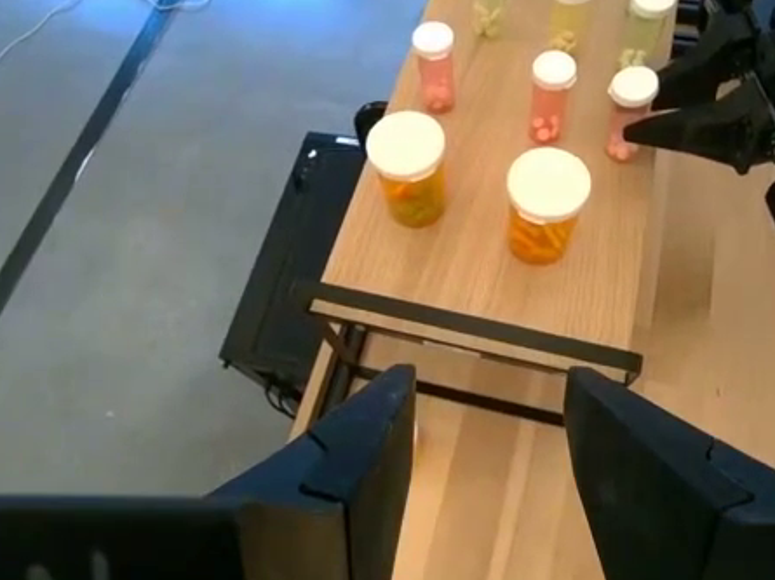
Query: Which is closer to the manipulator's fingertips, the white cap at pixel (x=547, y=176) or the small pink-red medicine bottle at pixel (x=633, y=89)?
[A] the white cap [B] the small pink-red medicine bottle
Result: A
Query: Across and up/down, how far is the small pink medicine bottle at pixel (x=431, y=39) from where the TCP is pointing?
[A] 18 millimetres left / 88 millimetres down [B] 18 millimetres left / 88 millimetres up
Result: B
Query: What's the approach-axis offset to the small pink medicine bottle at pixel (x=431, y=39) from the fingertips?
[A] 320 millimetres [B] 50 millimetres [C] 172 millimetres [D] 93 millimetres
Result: A
